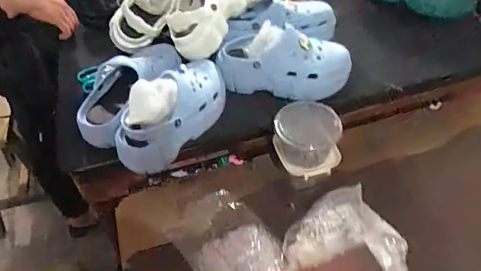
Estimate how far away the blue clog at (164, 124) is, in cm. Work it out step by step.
Endpoints: (117, 156), (215, 64)
Physical span ~ 24.5 cm
Span in pixels = sqrt((215 - 117)**2 + (156 - 64)**2) = 134 px
Focal length ~ 400 px
Distance = focal length * physical span / span in pixels = 400 * 24.5 / 134 = 73.1 cm
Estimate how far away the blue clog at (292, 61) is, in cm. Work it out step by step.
Endpoints: (217, 52), (350, 70)
Physical span ~ 27.0 cm
Span in pixels = sqrt((350 - 217)**2 + (70 - 52)**2) = 134 px
Distance = focal length * physical span / span in pixels = 400 * 27.0 / 134 = 80.6 cm
